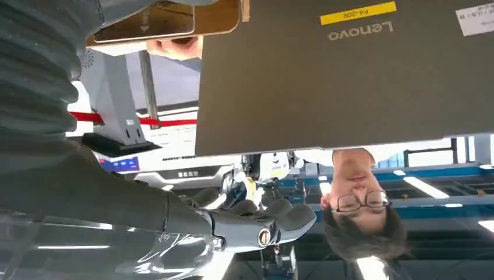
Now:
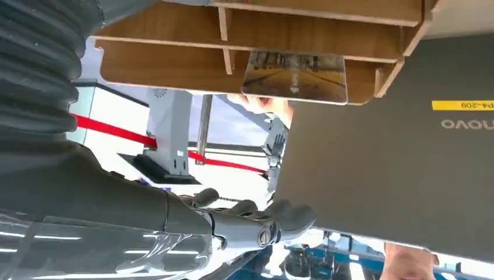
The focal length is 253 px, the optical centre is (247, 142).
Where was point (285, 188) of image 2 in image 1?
[205, 126]
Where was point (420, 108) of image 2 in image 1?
[311, 26]
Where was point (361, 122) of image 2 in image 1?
[263, 49]
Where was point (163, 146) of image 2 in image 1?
[110, 119]
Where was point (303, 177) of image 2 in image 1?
[219, 112]
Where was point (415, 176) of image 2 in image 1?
[309, 89]
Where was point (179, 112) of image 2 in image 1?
[116, 80]
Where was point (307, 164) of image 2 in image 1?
[221, 100]
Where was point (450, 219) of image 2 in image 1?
[336, 119]
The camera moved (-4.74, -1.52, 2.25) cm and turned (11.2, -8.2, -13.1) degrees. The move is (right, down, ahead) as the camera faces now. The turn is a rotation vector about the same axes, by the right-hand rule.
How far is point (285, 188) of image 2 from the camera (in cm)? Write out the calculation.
Match in image 1: (205, 126)
Lens distortion: small
With the camera's turn undone = (205, 126) rotated by (-11.2, 8.2, 13.1) degrees = (240, 170)
Shift in x = 240 - 285 = -45 px
Pixels from centre = 240 - 247 = -7 px
Depth = (focal length * move right - pixels from centre * move ahead) / shift = (253 * (-4.74) - (-7) * 2.25) / (-45) = (-1199.22 - (-15.75)) / (-45) = -1183.47 / (-45) = 26.3 cm
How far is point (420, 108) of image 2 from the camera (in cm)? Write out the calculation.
Match in image 1: (311, 26)
Lens distortion: small
With the camera's turn undone = (311, 26) rotated by (-11.2, 8.2, 13.1) degrees = (365, 98)
Shift in x = 365 - 420 = -55 px
Pixels from centre = 365 - 247 = 118 px
Depth = (focal length * move right - pixels from centre * move ahead) / shift = (253 * (-4.74) - 118 * 2.25) / (-55) = (-1199.22 - 265.5) / (-55) = -1464.72 / (-55) = 26.6 cm
